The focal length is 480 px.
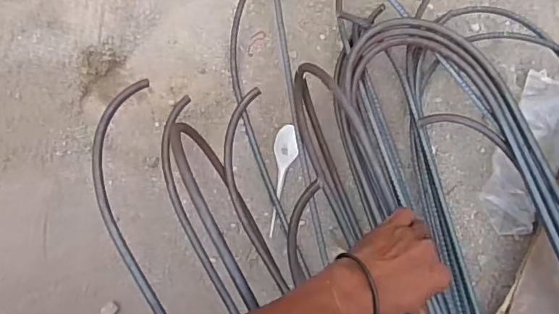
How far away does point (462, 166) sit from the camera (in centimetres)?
66.1

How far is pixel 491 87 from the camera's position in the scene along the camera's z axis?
1.948 ft

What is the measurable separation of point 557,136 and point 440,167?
0.565ft

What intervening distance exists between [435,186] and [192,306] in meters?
0.345

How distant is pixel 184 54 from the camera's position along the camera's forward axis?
69.0cm

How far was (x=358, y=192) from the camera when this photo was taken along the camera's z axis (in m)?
0.622

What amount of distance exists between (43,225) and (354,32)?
48.4 cm

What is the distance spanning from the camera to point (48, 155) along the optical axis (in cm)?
65.7

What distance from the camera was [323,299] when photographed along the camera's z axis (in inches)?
14.23

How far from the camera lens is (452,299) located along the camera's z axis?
0.589 m

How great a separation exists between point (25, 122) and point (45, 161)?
0.209 ft

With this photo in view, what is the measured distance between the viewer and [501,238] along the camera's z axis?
650 mm

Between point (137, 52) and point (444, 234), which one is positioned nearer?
point (444, 234)

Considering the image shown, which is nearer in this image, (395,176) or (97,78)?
(395,176)

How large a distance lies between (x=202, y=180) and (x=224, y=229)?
7.2cm

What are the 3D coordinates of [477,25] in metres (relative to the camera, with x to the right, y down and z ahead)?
(0.282, -0.187, 0.691)

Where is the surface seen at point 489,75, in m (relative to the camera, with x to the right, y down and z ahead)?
(0.257, -0.099, 0.592)

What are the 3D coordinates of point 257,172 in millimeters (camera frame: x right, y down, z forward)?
(-30, 21, 659)

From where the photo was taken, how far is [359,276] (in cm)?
38.4

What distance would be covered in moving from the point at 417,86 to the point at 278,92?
0.188 m
